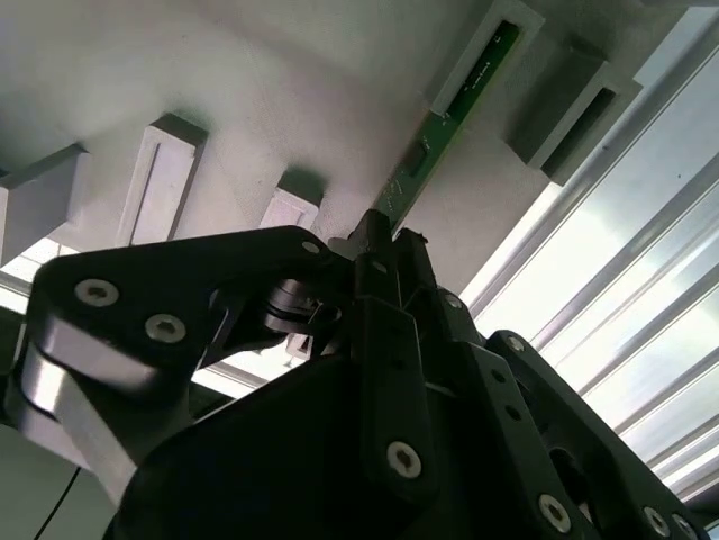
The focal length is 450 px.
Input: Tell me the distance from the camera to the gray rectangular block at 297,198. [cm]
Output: Around 16.1 centimetres
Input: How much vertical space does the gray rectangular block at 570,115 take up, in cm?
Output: Around 2.3 centimetres
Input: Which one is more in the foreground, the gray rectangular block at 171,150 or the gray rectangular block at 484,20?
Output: The gray rectangular block at 484,20
